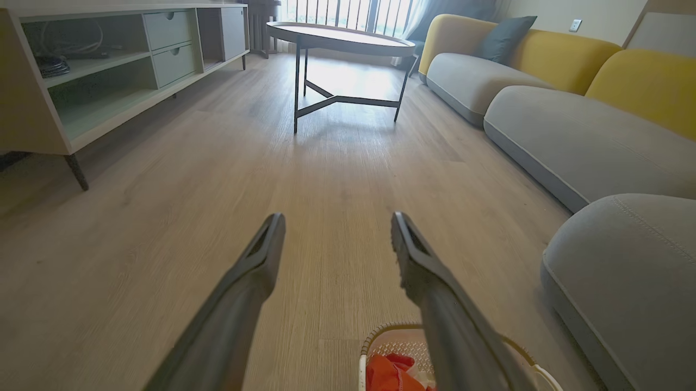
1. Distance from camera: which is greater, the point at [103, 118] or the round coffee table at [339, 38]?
the round coffee table at [339, 38]
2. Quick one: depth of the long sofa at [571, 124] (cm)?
105.2 cm
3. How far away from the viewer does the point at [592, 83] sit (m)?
1.476 m
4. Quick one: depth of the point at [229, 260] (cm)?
70.7 cm
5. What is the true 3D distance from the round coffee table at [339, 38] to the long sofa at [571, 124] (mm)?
1039 mm
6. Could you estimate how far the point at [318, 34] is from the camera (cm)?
122.1 cm
